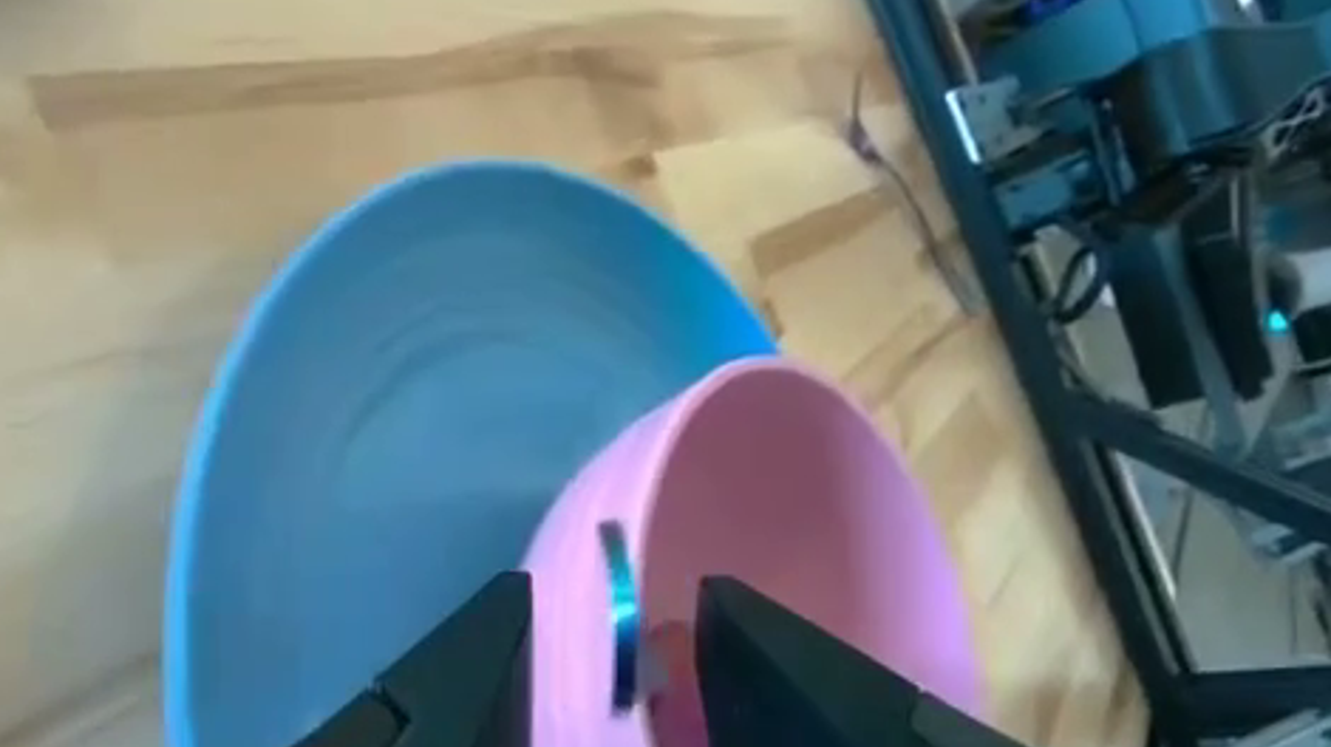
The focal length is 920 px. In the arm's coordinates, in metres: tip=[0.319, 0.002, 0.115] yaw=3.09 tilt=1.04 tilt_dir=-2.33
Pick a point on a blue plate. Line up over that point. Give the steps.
Blue plate: pixel (375, 420)
Spot straight below the gripper: (195, 685)
Offset right in the image ~ 0.054 m
Offset up in the image ~ 0.078 m
Image right, in the arm's axes = (cos(yaw), sin(yaw)) = (cos(3.09), sin(3.09)) = (-0.999, 0.052)
Image up, in the arm's axes = (-sin(yaw), cos(yaw)) = (-0.052, -0.999)
Move = offset right * image right + offset up * image up = 0.054 * (-0.999, 0.052) + 0.078 * (-0.052, -0.999) = (-0.058, -0.075) m
New position = tip + move = (0.319, 0.002) + (-0.058, -0.075) = (0.261, -0.073) m
Length of the move = sqrt((-0.058)**2 + (-0.075)**2) = 0.095 m
Already lined up (within 0.02 m)? 0.095 >= 0.02, so no
